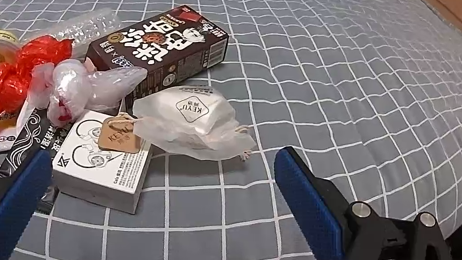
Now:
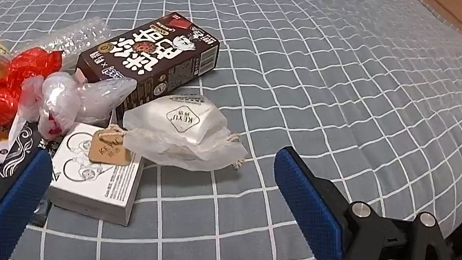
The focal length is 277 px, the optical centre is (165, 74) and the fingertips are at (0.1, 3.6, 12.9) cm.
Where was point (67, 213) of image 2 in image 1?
[74, 200]
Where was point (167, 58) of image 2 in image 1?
[176, 49]
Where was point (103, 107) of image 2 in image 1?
[113, 95]
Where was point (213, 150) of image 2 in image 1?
[221, 141]
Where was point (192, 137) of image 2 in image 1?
[201, 128]
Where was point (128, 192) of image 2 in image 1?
[137, 179]
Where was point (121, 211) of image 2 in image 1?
[130, 198]
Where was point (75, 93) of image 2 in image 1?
[86, 80]
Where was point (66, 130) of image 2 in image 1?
[76, 117]
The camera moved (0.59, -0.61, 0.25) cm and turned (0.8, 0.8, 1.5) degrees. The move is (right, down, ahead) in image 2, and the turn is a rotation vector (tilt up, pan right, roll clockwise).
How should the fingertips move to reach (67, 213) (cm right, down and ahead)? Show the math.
Match in image 1: (74, 200)
Lens distortion: too large to triangulate
Estimated depth ≈ 20.7 cm
Right of the camera ≈ -8.5 cm
Down from the camera ≈ 12.0 cm
Offset = (right, down, depth) - fingertips = (-8.5, 12.0, 20.7) - (0.1, 3.6, 12.9) = (-8.6, 8.4, 7.8) cm
Would the fingertips close on that exact spot? no
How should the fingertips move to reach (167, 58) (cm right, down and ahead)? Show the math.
Match in image 1: (176, 49)
Lens distortion: small
Corrected for the turn = (176, 49) rotated by (-0.8, -0.8, -1.5) degrees = (172, 53)
Shift in x = 172 - 167 = 5 px, too small to triangulate
Estimated depth ≈ 31.2 cm
Right of the camera ≈ 0.1 cm
Down from the camera ≈ -1.9 cm
Offset = (right, down, depth) - fingertips = (0.1, -1.9, 31.2) - (0.1, 3.6, 12.9) = (0.0, -5.5, 18.3) cm
Would the fingertips close on that exact spot? no
